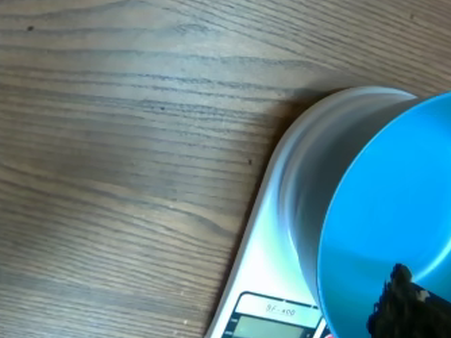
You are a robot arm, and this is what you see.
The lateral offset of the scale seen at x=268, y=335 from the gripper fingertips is 6.5 cm right.
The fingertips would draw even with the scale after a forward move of 14.9 cm.
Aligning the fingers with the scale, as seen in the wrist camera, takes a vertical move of 18.6 cm down.
